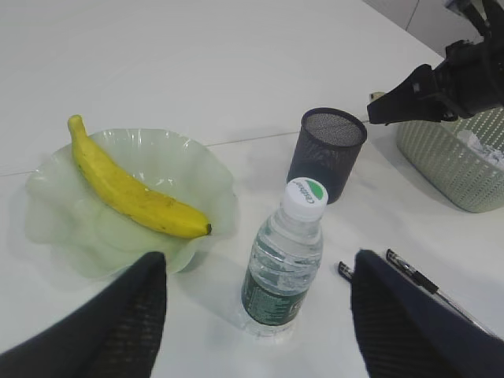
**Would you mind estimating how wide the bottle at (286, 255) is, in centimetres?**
Roughly 5.7 cm

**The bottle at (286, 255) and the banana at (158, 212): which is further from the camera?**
The banana

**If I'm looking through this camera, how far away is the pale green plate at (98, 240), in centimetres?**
Roughly 42.8 cm

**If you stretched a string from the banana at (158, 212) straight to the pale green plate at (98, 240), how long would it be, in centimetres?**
Roughly 7.4 cm

